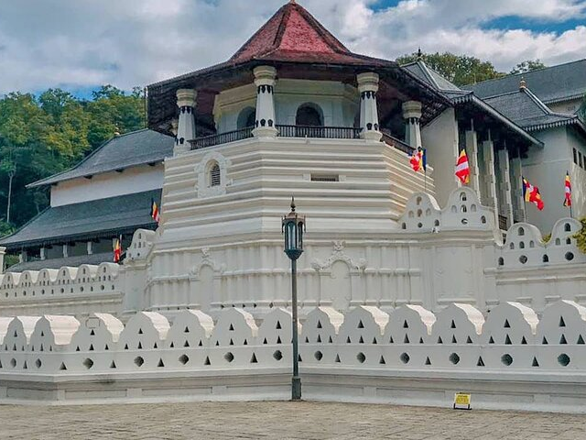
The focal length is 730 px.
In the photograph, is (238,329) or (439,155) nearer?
(238,329)

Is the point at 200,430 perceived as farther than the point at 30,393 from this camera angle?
No

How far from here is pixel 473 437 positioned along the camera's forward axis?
8140 mm

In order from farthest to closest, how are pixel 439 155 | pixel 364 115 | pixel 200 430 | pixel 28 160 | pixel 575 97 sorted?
pixel 28 160 → pixel 575 97 → pixel 439 155 → pixel 364 115 → pixel 200 430

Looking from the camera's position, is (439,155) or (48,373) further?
(439,155)

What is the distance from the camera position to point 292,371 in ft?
42.3

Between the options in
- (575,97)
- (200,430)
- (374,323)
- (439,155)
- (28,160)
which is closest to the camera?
(200,430)

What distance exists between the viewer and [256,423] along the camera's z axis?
31.4 ft

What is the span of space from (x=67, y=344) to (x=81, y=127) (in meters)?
62.0

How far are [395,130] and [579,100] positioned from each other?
25.5 metres

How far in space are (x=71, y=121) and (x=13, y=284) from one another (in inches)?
1819

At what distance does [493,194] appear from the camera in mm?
30595

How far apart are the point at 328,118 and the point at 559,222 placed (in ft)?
28.1

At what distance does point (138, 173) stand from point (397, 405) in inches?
1209

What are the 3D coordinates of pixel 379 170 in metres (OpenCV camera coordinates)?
(2.69, -1.55, 22.74)

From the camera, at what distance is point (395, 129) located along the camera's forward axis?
29.0 m

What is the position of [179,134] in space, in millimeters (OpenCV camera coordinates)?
(-3835, -2880, 24534)

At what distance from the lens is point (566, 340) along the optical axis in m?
10.6

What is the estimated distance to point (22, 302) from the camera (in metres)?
28.3

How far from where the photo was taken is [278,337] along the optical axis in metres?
13.2

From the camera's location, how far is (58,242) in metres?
38.1

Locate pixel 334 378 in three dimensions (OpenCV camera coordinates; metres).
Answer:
(0.72, 2.72, 12.59)

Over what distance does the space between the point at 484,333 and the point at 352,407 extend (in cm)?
237
